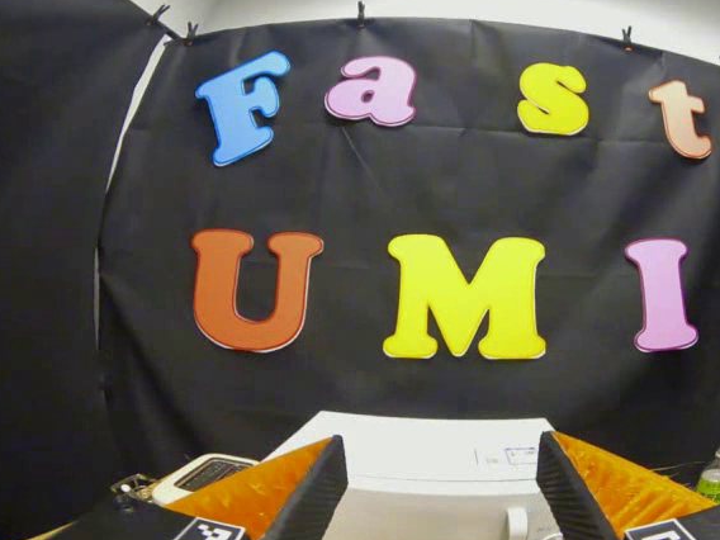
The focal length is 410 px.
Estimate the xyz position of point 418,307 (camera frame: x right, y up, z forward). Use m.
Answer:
(0.118, -0.087, 0.814)

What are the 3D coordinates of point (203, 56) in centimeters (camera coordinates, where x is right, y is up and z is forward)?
(-49.1, 67.3, 95.6)

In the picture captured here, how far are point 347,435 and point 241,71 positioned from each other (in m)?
0.992

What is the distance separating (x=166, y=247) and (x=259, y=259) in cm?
24.2

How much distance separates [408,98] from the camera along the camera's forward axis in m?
0.884

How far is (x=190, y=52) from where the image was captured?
3.157 ft

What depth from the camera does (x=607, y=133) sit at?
0.800 m

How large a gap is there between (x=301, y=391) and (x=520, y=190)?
67.8 cm

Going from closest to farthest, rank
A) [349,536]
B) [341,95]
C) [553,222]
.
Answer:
[349,536] < [553,222] < [341,95]

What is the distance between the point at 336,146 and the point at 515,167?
411 mm

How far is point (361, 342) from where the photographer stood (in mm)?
818

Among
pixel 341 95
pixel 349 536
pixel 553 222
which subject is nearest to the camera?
pixel 349 536

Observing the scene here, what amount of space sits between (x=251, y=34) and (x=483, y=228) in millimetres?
907

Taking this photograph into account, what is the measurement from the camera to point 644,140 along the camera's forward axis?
767mm

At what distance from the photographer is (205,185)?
900 millimetres

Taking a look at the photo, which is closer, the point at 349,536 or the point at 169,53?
the point at 349,536

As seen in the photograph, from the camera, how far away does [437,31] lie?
90.3 cm

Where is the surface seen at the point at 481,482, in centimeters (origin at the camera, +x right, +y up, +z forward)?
(12.1, -27.2, 38.1)

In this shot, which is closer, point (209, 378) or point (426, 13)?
point (209, 378)

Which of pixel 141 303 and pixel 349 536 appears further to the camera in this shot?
pixel 141 303

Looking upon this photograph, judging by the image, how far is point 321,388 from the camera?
2.647ft

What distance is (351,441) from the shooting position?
0.535m

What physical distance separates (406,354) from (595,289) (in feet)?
1.398
